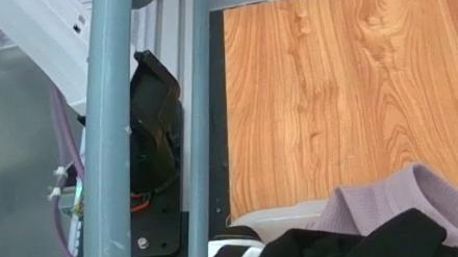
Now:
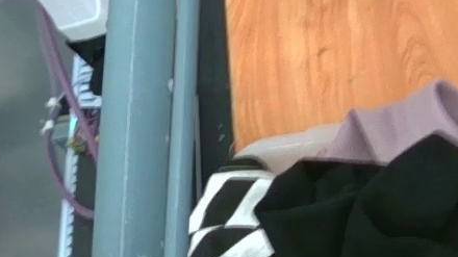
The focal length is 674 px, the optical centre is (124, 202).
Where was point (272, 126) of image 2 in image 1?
[265, 201]
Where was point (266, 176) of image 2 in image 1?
[258, 244]
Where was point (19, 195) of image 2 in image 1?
[23, 256]
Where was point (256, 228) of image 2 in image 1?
out of view
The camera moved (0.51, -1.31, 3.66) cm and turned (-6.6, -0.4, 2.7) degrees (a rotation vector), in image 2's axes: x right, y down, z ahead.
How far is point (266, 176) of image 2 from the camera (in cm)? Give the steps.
Same point in image 1: (258, 244)
Lens distortion: small
With the camera's turn undone = (258, 244) rotated by (6.6, 0.4, -2.7) degrees = (263, 160)
Parallax in y = 160 - 176 = -16 px
Pixels from centre = 160 - 202 = -42 px
Depth = (focal length * move down - pixels from centre * move ahead) / parallax = (674 * (-1.31) - (-42) * 3.66) / (-16) = (-882.94 - (-153.72)) / (-16) = -729.22 / (-16) = 45.6 cm
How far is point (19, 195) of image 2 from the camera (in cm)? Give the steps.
Same point in image 1: (23, 256)
Lens distortion: small
With the camera's turn undone = (23, 256) rotated by (6.6, 0.4, -2.7) degrees = (29, 183)
Parallax in y = 183 - 195 = -12 px
Pixels from centre = 183 - 202 = -19 px
Depth = (focal length * move down - pixels from centre * move ahead) / parallax = (674 * (-1.31) - (-19) * 3.66) / (-12) = (-882.94 - (-69.54)) / (-12) = -813.4 / (-12) = 67.8 cm
